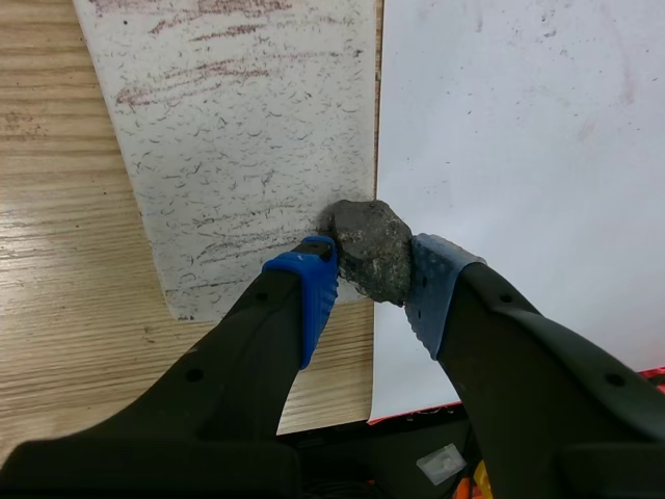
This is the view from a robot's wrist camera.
Would you say the white paper seen at (x=509, y=136) or the white streak plate seen at (x=240, y=136) is farther from the camera? the white paper
Along the viewing direction, how far away is the dark grey mineral seen at (x=373, y=248)? around 12.0 centimetres
distance camera the spot at pixel (x=192, y=335) around 13.6 centimetres
distance from the white streak plate seen at (x=240, y=136) to the white paper seen at (x=509, y=136)? around 7.9 centimetres
For the log: distance between the spot at pixel (x=49, y=195) and the dark grey mineral seen at (x=373, y=248)? around 8.8 centimetres
Depth check: which is nearer the camera, the spot at pixel (x=367, y=133) or the spot at pixel (x=556, y=121)? the spot at pixel (x=367, y=133)
What is the depth value of the spot at pixel (x=640, y=152)? around 13.3 centimetres
Let me know the depth of the spot at pixel (x=49, y=195). around 10.5 centimetres
